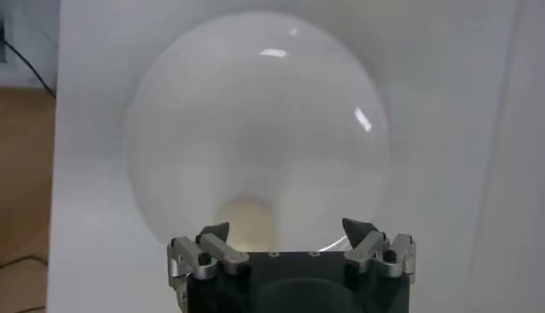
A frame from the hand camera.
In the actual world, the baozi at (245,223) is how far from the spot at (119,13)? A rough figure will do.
0.27 m

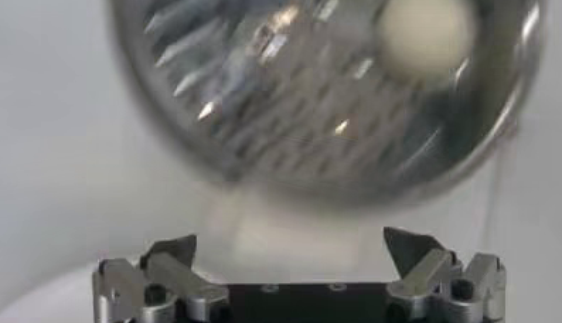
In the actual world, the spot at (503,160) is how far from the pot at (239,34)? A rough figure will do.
0.39 m

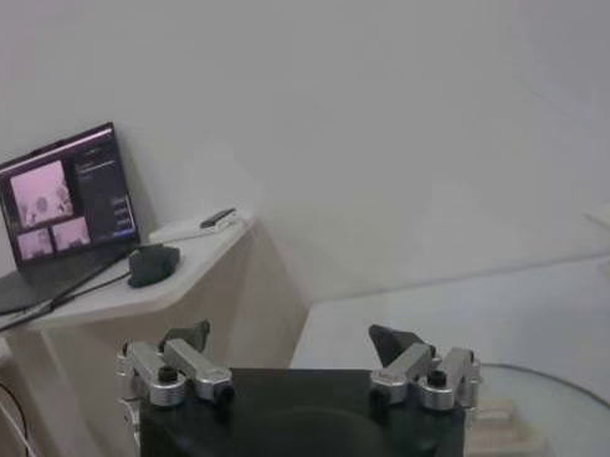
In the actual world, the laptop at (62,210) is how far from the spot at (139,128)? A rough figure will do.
0.25 m

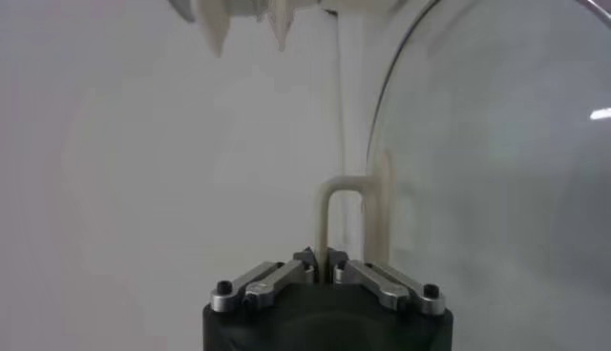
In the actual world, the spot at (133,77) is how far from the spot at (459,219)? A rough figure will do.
0.58 m

